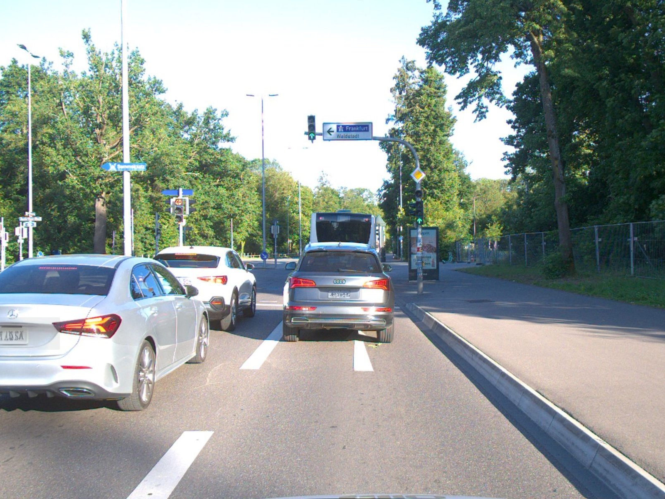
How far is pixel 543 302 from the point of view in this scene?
658 inches

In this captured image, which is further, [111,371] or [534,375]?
[534,375]

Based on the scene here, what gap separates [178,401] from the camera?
22.5ft

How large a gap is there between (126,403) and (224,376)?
1.90 metres

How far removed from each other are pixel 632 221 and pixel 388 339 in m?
19.2

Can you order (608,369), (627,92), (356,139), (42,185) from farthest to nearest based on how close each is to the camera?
(42,185) > (627,92) > (356,139) > (608,369)

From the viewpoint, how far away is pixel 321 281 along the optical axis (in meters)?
10.4

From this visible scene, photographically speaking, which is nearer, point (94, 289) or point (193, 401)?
point (94, 289)

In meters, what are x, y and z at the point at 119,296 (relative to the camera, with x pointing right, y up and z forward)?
(-1.97, -0.42, 6.32)

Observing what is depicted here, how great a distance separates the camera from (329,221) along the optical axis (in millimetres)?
24766

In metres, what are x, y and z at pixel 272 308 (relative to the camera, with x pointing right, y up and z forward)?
(-1.55, -1.47, 17.49)

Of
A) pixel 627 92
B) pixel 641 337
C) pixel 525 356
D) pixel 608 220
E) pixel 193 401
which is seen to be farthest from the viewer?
pixel 608 220

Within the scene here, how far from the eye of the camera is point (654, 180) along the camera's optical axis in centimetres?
2427

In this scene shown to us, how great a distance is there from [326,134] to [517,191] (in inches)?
921

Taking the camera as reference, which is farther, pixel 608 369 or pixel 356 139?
pixel 356 139

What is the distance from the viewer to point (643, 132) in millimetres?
25358

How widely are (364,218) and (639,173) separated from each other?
34.3 ft

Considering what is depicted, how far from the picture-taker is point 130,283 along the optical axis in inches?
262

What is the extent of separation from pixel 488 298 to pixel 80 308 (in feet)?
47.6

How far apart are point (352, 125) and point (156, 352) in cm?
1751

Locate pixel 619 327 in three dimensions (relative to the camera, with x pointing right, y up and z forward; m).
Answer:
(4.82, -1.25, 11.12)

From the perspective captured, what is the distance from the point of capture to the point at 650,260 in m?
23.4

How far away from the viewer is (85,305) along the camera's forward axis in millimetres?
5880
